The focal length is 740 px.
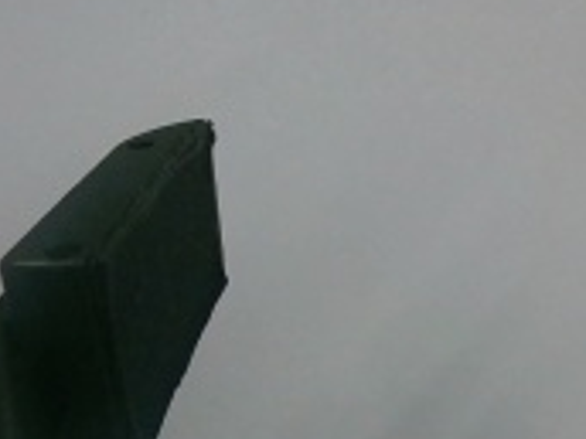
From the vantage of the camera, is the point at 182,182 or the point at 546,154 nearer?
the point at 182,182

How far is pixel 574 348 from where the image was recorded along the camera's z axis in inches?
7.32

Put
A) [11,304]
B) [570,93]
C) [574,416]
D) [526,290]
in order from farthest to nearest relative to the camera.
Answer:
1. [570,93]
2. [526,290]
3. [574,416]
4. [11,304]

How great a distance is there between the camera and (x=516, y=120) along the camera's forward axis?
0.23 metres

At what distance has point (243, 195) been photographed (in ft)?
0.69

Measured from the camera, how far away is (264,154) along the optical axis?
22.1 centimetres

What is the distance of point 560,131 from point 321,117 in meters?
0.08

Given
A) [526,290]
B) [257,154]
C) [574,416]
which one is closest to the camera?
[574,416]

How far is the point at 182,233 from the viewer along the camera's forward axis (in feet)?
0.31

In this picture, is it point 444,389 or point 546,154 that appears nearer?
point 444,389

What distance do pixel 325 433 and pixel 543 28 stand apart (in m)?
0.17

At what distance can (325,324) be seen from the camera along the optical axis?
0.617ft

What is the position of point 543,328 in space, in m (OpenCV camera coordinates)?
(0.066, 0.029, 0.189)

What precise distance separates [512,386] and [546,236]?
0.163 feet

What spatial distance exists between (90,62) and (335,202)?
9.0 cm

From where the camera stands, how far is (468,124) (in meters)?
0.23

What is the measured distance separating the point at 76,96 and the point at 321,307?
0.10 metres

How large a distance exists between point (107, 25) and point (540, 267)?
0.517 feet

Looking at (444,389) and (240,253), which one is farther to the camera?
(240,253)

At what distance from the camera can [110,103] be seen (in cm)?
22.8

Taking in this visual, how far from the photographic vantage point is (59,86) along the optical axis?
0.758 ft

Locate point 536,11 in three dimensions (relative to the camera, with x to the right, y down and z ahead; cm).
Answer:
(9.2, -7.9, 26.9)

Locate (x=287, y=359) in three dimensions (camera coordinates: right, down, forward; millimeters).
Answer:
(-1, 34, 182)
